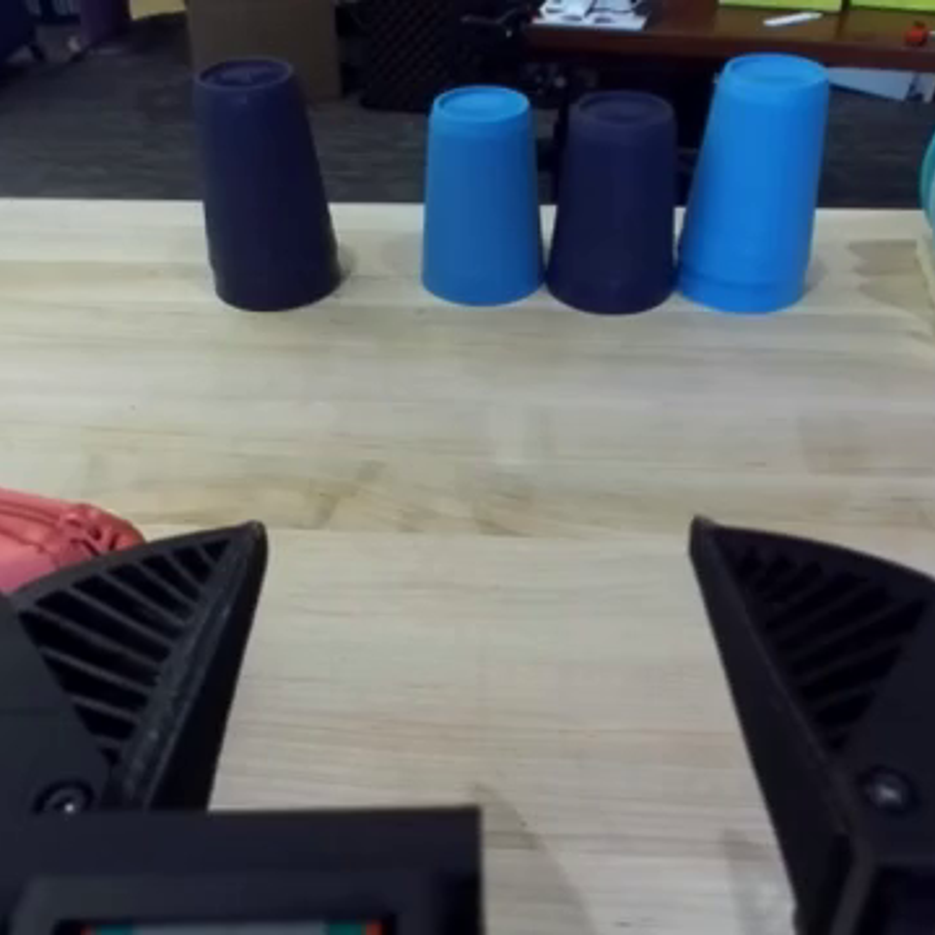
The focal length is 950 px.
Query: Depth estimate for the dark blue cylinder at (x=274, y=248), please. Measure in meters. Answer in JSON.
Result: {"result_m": 0.521}
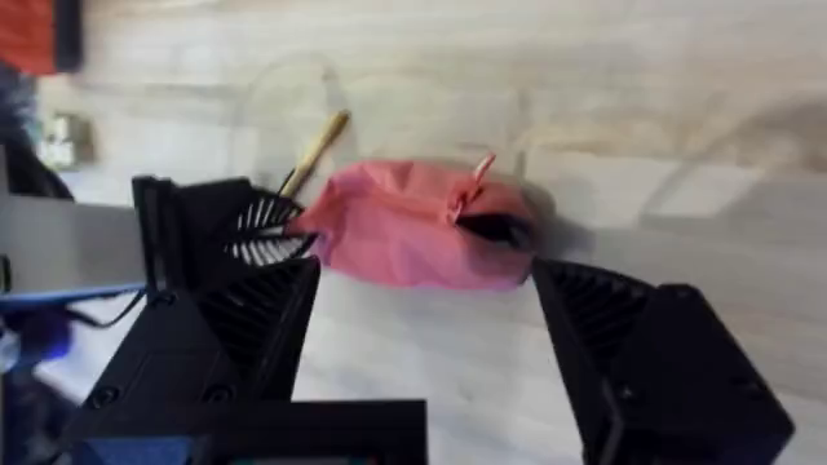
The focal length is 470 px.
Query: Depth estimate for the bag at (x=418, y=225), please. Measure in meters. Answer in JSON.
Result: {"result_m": 0.333}
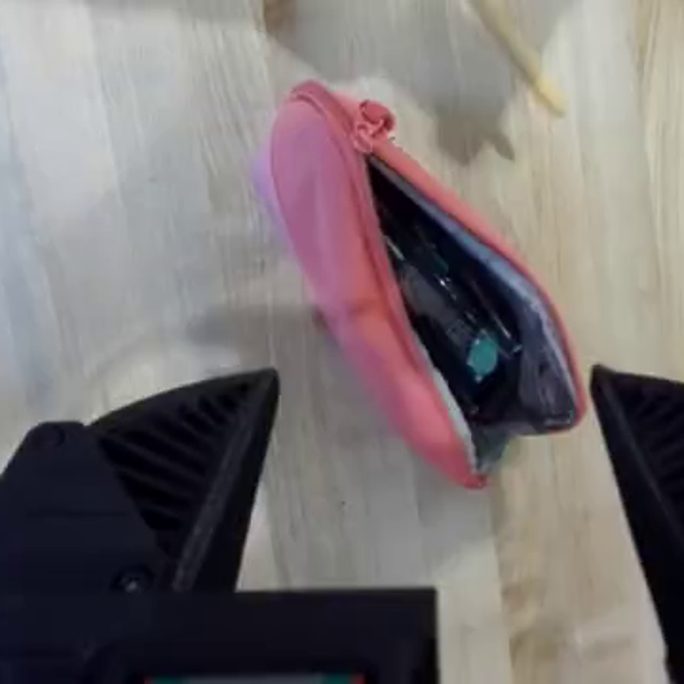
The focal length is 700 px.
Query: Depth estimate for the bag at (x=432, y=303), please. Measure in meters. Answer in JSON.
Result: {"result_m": 0.398}
